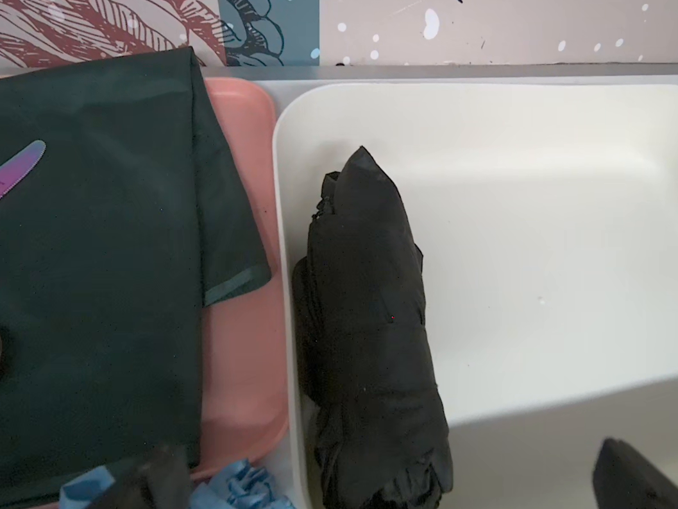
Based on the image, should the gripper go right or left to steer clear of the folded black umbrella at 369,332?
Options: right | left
right
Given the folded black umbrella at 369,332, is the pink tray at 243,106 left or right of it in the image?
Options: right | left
left
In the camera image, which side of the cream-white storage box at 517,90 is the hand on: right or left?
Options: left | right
left
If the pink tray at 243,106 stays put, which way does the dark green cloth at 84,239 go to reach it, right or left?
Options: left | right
right
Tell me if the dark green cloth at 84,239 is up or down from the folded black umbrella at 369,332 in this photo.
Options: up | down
up
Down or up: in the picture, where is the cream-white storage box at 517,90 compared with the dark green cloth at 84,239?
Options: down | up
up
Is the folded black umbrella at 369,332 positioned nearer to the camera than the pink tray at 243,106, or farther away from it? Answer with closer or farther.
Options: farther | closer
closer
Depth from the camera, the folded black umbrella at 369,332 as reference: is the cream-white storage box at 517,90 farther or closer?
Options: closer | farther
farther
